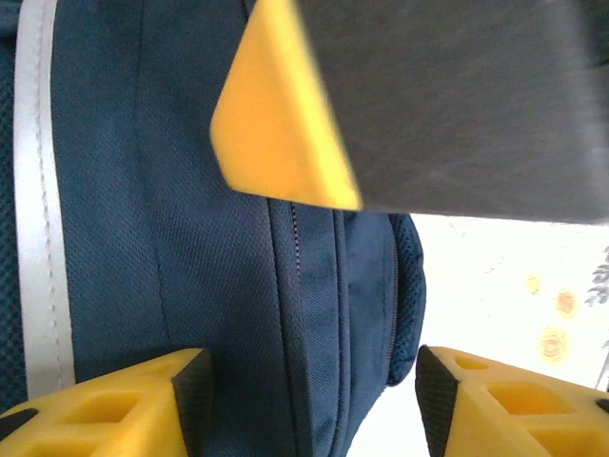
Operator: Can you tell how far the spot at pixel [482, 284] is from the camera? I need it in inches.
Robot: 12.2 inches
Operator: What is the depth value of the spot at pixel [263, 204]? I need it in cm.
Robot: 9.3 centimetres
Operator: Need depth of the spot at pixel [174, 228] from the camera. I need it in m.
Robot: 0.095 metres
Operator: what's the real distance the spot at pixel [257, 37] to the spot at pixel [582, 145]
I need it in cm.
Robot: 4.6 centimetres
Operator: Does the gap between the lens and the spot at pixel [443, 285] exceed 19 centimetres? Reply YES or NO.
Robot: YES
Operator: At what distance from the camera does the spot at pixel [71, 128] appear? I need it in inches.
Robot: 3.8 inches
